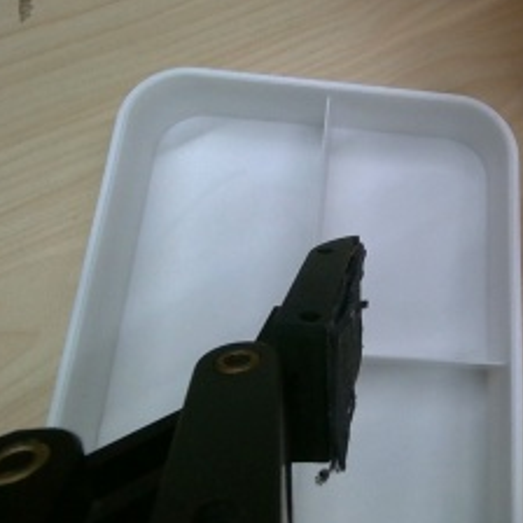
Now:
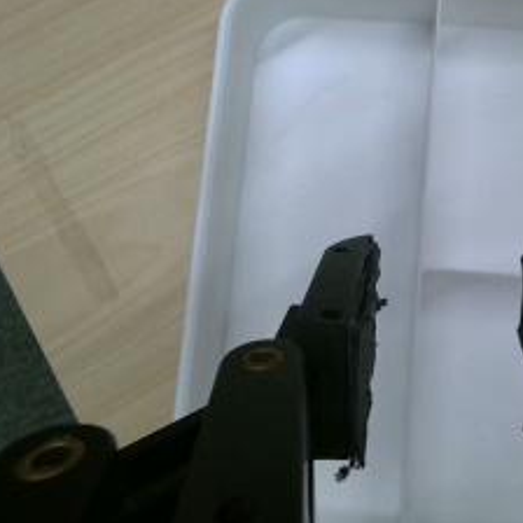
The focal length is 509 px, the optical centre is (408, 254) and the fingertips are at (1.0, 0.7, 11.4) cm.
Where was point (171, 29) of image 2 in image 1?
[73, 120]
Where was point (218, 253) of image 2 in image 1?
[97, 340]
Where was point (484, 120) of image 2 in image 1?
[372, 214]
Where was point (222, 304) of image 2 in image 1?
[99, 395]
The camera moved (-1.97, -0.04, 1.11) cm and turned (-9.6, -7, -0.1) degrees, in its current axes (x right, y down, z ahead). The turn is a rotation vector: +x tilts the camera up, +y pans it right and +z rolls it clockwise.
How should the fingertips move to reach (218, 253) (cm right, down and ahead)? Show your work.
Match in image 1: (97, 340)
Lens distortion: small
Without the rotation = (97, 340) rotated by (9.6, 7, 0.1) degrees = (180, 251)
Shift in x = 180 - 218 = -38 px
Pixels from centre = 180 - 408 = -228 px
Depth = (focal length × move right - pixels from centre × move ahead) / shift = (509 × (-1.97) - (-228) × 1.11) / (-38) = (-1002.73 - (-253.08)) / (-38) = -749.65 / (-38) = 19.7 cm
Right of the camera = (x - centre x) × depth / focal length = (218 - 408) × 19.7 / 509 = -7.4 cm
Down from the camera = (y - centre y) × depth / focal length = (253 - 254) × 19.7 / 509 = 0.0 cm
Offset = (right, down, depth) - fingertips = (-7.4, 0.0, 19.7) - (1.0, 0.7, 11.4) = (-8.4, -0.7, 8.3) cm
If I closed now, would that point be between the fingertips? no
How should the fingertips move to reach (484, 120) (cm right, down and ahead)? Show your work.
Match in image 1: (372, 214)
Lens distortion: small
Without the rotation = (372, 214) rotated by (9.6, 7, 0.1) degrees = (434, 126)
Shift in x = 434 - 484 = -50 px
Pixels from centre = 434 - 408 = 26 px
Depth = (focal length × move right - pixels from centre × move ahead) / shift = (509 × (-1.97) - 26 × 1.11) / (-50) = (-1002.73 - 28.86) / (-50) = -1031.59 / (-50) = 20.6 cm
Right of the camera = (x - centre x) × depth / focal length = (484 - 408) × 20.6 / 509 = 3.1 cm
Down from the camera = (y - centre y) × depth / focal length = (120 - 254) × 20.6 / 509 = -5.4 cm
Offset = (right, down, depth) - fingertips = (3.1, -5.4, 20.6) - (1.0, 0.7, 11.4) = (2.1, -6.1, 9.2) cm
If I closed now, would that point be between the fingertips? no
